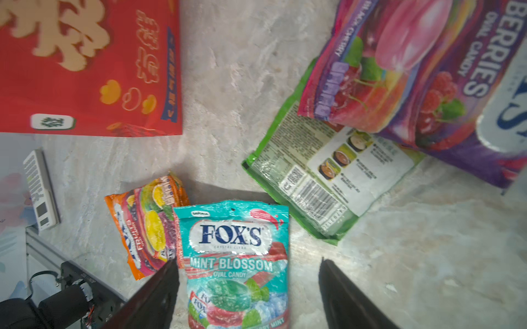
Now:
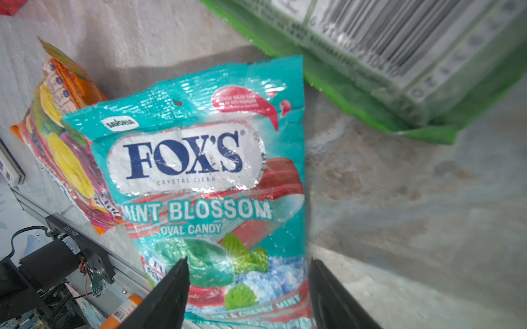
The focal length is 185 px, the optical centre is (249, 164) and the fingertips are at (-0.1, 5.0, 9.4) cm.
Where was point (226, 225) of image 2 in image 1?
[248, 273]
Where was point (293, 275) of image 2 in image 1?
[281, 304]
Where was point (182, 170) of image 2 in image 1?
[228, 241]
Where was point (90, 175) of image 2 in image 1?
[168, 237]
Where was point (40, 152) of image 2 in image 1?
[133, 218]
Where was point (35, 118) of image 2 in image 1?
[142, 200]
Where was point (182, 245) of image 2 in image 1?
[224, 283]
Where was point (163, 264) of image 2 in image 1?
[209, 295]
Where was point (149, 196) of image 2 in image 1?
[209, 253]
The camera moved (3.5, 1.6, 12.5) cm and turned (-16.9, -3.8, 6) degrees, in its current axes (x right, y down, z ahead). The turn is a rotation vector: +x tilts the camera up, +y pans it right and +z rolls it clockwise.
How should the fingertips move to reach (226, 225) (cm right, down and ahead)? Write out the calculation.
Same point in image 1: (248, 273)
Lens distortion: small
With the camera's turn undone = (248, 273) rotated by (16.9, 3.8, -6) degrees = (267, 208)
Disparity in x = 267 - 226 = 41 px
Pixels from centre = 267 - 249 = 18 px
Depth = (focal length * move right - pixels from centre * move ahead) / disparity = (185 * 3.5 - 18 * 12.5) / 41 = (647.5 - 225) / 41 = 422.5 / 41 = 10.3 cm
Right of the camera ≈ -1.3 cm
Down from the camera ≈ 3.2 cm
Offset = (right, down, depth) - fingertips = (-1.3, 3.2, 10.3) - (-0.1, 5.0, 9.4) = (-1.2, -1.8, 0.9) cm
Between the fingers? no
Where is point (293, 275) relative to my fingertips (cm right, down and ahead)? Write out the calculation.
Same point in image 1: (281, 304)
Lens distortion: small, but non-square pixels can throw off triangulation
Depth by eye ≈ 9.9 cm
Right of the camera ≈ 2.4 cm
Down from the camera ≈ 5.6 cm
Offset = (right, down, depth) - fingertips = (2.4, 5.6, 9.9) - (-0.1, 5.0, 9.4) = (2.5, 0.6, 0.5) cm
Between the fingers? maybe
